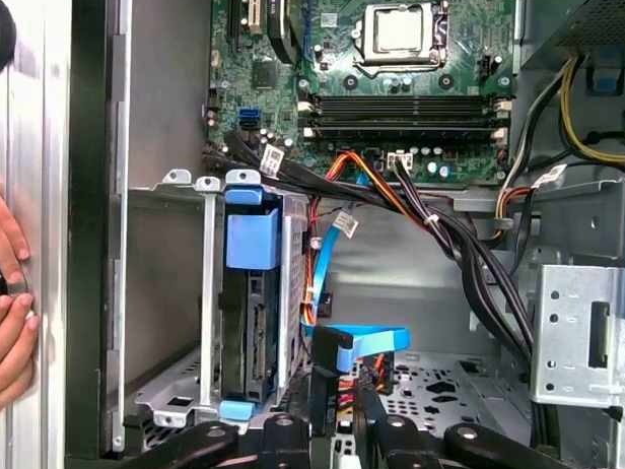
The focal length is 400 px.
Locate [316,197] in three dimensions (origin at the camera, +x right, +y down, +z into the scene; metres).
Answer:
(0.002, -0.026, 0.283)

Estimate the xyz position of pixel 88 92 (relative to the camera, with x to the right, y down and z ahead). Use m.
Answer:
(-0.106, -0.067, 0.187)

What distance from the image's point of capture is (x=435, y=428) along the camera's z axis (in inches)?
9.06

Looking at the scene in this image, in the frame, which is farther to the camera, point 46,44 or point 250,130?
point 46,44

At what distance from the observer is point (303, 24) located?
309 millimetres

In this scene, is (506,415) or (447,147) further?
(447,147)

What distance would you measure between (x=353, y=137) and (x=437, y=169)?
0.071 meters

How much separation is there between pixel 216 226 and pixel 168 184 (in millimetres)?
33

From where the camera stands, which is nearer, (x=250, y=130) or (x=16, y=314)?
(x=250, y=130)

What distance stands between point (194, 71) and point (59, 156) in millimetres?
174

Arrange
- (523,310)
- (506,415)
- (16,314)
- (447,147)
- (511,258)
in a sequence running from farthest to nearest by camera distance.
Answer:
(16,314), (447,147), (511,258), (506,415), (523,310)

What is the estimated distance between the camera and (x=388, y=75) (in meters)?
0.324

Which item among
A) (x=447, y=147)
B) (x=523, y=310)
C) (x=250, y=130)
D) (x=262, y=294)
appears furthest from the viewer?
(x=250, y=130)

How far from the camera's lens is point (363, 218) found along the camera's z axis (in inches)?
13.63

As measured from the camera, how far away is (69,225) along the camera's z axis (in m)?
0.189

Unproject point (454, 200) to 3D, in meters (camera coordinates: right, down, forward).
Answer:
(0.114, -0.027, 0.324)

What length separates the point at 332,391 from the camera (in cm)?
15.5

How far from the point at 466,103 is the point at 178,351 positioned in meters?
0.291

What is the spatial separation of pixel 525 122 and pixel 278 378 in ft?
0.856

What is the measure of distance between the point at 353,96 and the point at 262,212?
166 millimetres

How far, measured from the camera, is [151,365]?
25.7 centimetres

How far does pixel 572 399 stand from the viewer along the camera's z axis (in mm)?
174

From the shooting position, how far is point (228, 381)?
20.3 cm
